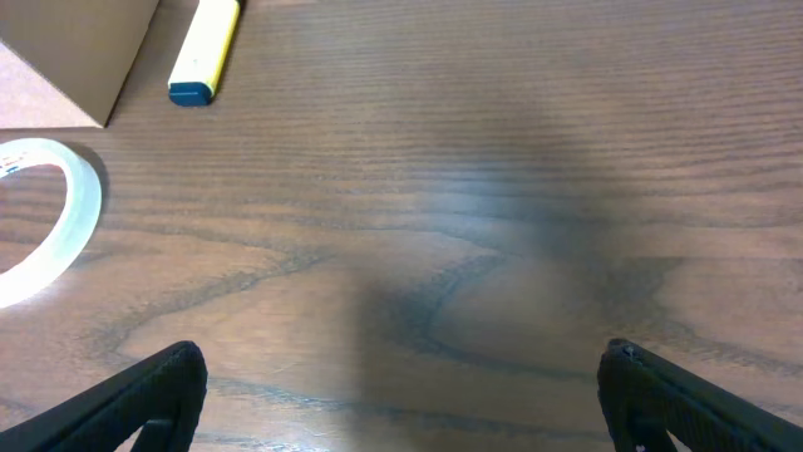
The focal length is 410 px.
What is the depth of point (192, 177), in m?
0.220
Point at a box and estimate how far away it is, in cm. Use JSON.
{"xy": [70, 39], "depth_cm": 22.0}
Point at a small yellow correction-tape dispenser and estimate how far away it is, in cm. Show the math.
Pixel: (202, 55)
Edge pixels: (183, 45), (225, 58)
Apparent size = sqrt((225 - 183)^2 + (58 - 45)^2) = 44 px
Actual size ≈ 2.6 cm
Distance from the camera = focal length * actual size / apparent size = 410 * 2.6 / 44 = 24.2 cm
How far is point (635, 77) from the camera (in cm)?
22.0
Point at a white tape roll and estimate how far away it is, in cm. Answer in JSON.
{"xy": [26, 152], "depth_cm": 22.8}
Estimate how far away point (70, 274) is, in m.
0.202
